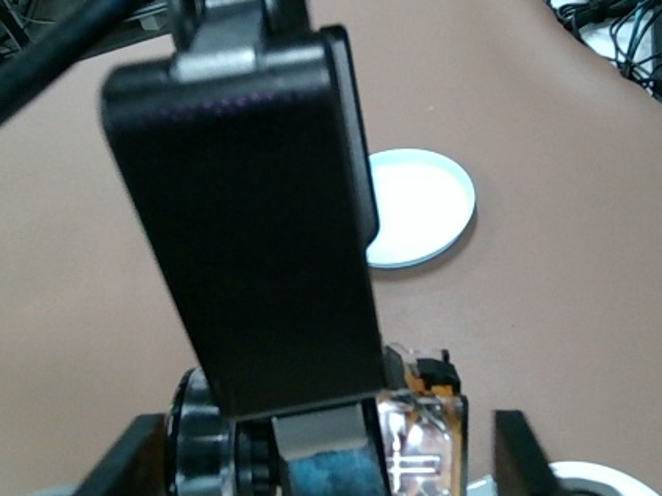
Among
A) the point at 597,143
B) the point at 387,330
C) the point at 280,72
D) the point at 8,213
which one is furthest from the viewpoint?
the point at 8,213

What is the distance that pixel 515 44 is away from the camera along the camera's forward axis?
0.898 meters

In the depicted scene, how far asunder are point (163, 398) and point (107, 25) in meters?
0.571

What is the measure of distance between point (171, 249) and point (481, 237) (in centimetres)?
59.5

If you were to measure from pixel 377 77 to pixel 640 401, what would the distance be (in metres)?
0.601

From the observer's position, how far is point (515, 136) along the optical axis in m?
0.762

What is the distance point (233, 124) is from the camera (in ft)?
0.313

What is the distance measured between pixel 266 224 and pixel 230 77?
26 mm

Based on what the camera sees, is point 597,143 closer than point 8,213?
Yes

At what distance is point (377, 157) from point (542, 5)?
17.66 inches

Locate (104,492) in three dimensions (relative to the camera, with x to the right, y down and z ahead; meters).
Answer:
(-0.043, 0.047, 0.122)

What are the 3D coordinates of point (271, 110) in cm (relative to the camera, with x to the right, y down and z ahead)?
(-0.9, -2.2, 9.4)

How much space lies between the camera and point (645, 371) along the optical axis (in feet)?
1.728

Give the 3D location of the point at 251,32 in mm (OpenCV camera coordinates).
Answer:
(-13, -36, 99)

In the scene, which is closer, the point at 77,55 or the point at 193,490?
the point at 77,55

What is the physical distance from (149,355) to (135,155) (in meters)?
0.608

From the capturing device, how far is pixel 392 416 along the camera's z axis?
16.2 centimetres

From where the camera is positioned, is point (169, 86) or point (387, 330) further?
point (387, 330)

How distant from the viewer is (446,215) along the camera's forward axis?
69.1 cm

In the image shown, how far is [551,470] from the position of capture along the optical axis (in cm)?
12.2

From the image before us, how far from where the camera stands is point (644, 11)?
0.840 metres

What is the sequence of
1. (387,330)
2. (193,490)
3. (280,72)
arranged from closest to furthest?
1. (280,72)
2. (193,490)
3. (387,330)

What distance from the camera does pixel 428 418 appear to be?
0.166 metres
